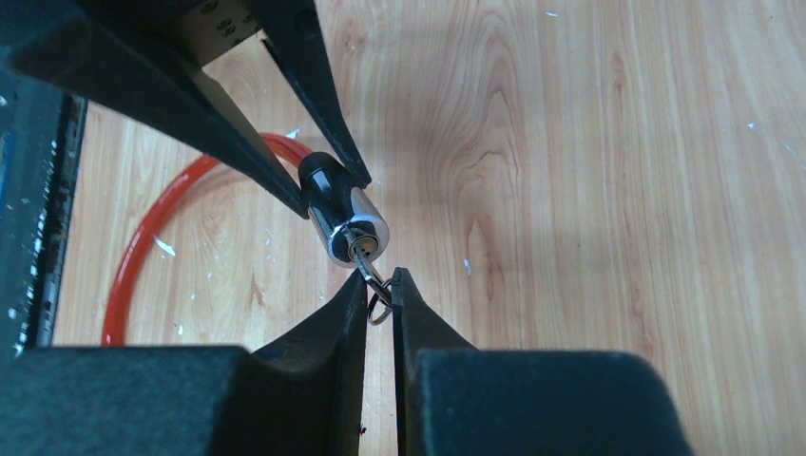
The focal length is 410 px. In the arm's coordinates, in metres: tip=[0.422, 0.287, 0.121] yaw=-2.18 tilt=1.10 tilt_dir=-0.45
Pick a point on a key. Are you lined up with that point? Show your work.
Key: at (369, 269)
Going straight down, the gripper lands at: (438, 292)
Error right in the image ≈ -0.001 m
Error up in the image ≈ 0.003 m
Image right, in the arm's axes = (cos(yaw), sin(yaw)) = (cos(-2.18), sin(-2.18)) = (-0.572, -0.820)
Image up, in the arm's axes = (-sin(yaw), cos(yaw)) = (0.820, -0.572)
Move = error right · image right + error up · image up = -0.001 · (-0.572, -0.820) + 0.003 · (0.820, -0.572) = (0.003, -0.001) m
Goal = tip + move = (0.422, 0.287) + (0.003, -0.001) = (0.425, 0.286) m
Length of the move = √(0.003² + (-0.001)²) = 0.003 m
Lined up (within 0.02 m)? 0.003 < 0.02, so yes
